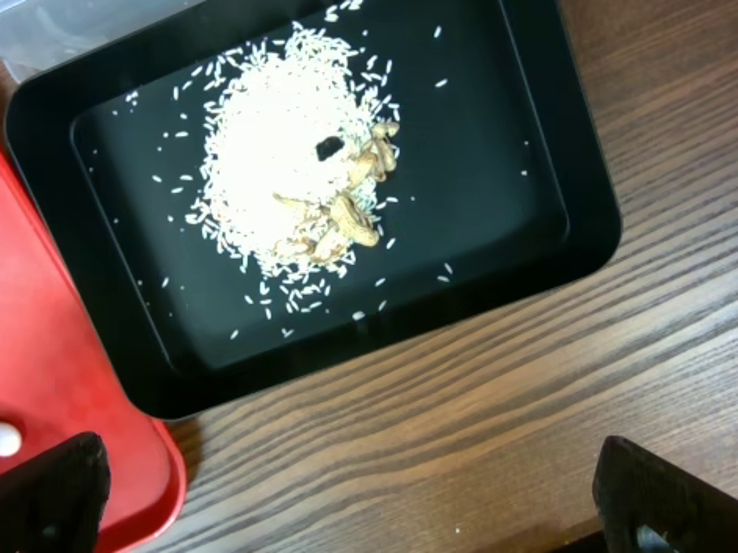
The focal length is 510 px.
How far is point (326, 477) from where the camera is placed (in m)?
0.316

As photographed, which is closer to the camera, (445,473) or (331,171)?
(331,171)

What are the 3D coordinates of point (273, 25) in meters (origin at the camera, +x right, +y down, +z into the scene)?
(-0.051, -0.133, 0.266)

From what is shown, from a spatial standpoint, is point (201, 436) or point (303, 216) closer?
point (303, 216)

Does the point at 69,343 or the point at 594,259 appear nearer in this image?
the point at 594,259

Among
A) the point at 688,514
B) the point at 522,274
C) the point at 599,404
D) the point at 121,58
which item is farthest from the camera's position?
the point at 599,404

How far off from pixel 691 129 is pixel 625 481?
10.31 inches

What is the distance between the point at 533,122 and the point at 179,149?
195mm

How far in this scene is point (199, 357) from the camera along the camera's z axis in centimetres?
30.0

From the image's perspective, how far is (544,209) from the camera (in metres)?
0.286

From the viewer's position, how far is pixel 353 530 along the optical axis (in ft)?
1.059

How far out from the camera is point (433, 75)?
0.273 meters

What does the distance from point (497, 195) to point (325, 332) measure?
0.410 feet

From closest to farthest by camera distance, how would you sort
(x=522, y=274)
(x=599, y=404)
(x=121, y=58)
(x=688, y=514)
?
(x=688, y=514)
(x=121, y=58)
(x=522, y=274)
(x=599, y=404)

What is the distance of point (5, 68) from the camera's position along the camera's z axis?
0.893 ft

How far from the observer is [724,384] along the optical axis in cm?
30.7

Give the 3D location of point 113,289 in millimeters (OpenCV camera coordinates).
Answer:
(-143, 7, 279)

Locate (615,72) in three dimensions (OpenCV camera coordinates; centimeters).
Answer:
(13.2, -11.0, 27.5)

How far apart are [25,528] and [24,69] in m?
0.286

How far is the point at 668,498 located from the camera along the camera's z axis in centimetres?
7.5

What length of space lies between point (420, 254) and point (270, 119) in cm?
11.1

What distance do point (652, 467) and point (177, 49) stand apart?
271 millimetres

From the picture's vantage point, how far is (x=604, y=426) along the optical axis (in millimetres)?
311
